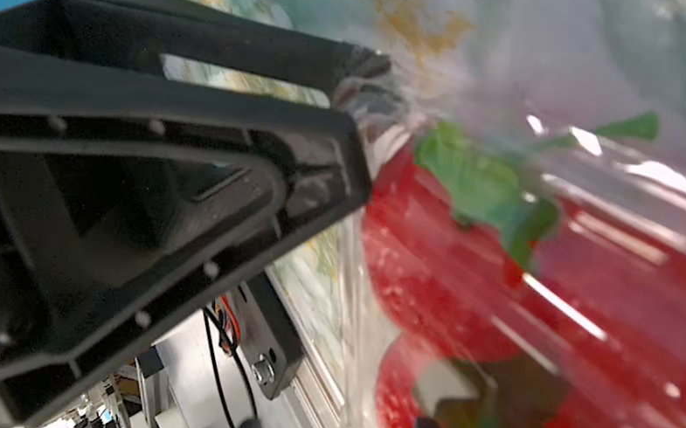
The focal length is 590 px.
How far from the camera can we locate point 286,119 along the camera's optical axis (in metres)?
0.088

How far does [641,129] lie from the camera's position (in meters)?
0.093

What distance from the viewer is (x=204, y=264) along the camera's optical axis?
0.336 feet

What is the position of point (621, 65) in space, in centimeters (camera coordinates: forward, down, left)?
(9.2, -2.2, -4.4)

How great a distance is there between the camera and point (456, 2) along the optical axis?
0.371ft

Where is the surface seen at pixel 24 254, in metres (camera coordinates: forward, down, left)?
(0.106, 0.006, 0.058)

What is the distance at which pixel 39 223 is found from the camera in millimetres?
110

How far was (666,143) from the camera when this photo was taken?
9.1 cm

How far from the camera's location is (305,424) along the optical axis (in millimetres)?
307

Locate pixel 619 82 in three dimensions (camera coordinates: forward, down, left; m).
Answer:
(0.093, -0.020, -0.044)

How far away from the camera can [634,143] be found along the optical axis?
9.5 centimetres

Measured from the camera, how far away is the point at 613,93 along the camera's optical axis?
0.094m

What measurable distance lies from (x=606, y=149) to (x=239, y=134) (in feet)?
0.199
